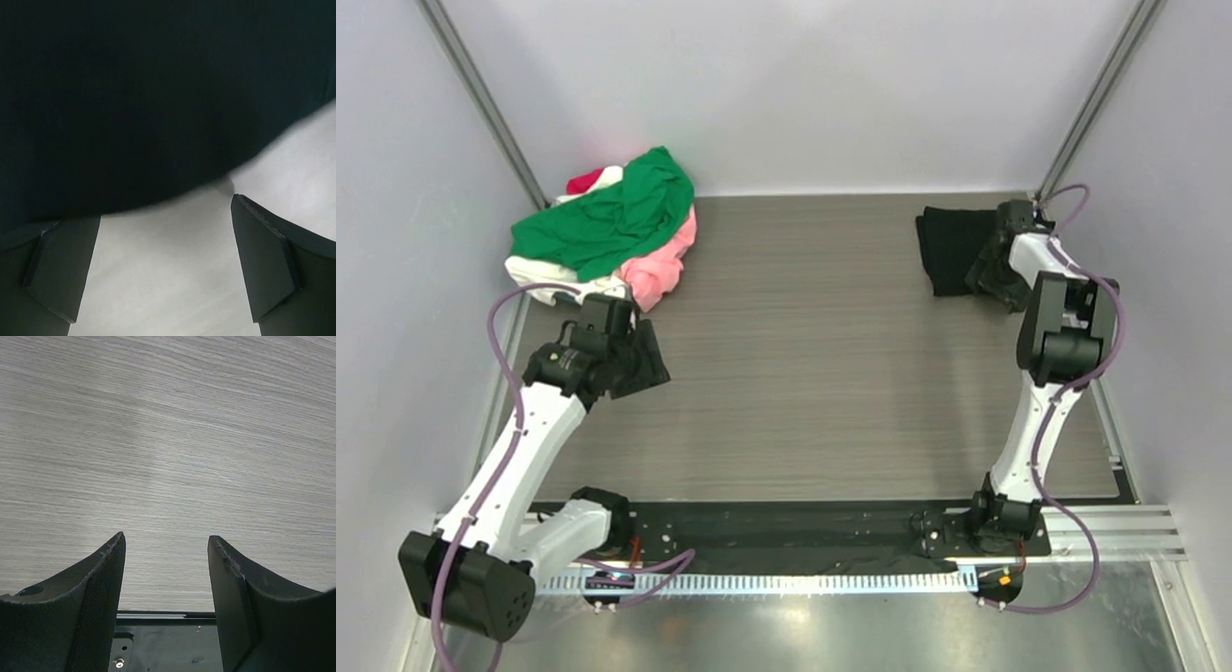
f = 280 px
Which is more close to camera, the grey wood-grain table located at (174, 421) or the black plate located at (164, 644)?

the grey wood-grain table

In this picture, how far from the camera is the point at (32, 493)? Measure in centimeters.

25.8 cm

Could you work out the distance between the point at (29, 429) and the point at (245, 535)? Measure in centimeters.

25.0 cm

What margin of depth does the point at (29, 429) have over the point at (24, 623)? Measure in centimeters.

19.2 cm

